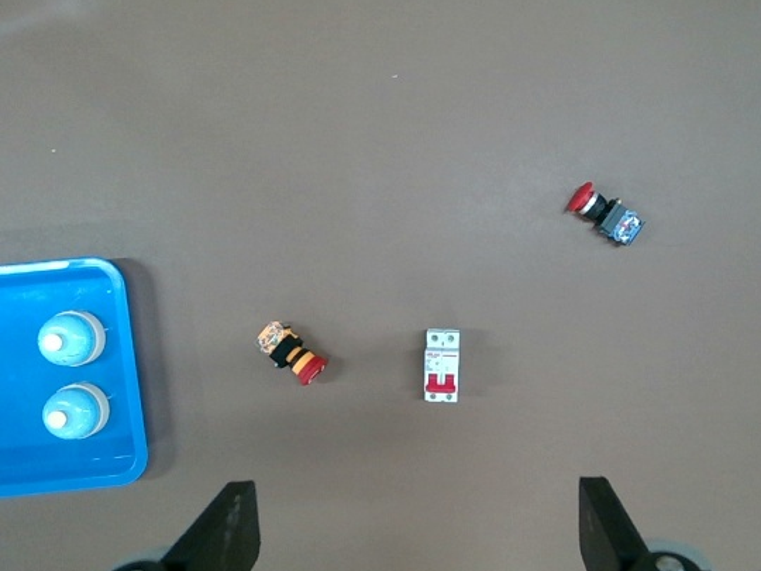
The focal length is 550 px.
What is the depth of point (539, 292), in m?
0.628
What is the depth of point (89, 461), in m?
0.643
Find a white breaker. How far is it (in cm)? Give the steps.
Pixel: (443, 343)
Edge pixels: (441, 329), (441, 401)
Size in the image = 401 − 329 = 72 px
Real size ≈ 7.7 cm
Depth = focal length × real size / size in the image = 550 × 7.7 / 72 = 58.8 cm
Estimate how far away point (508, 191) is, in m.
0.621
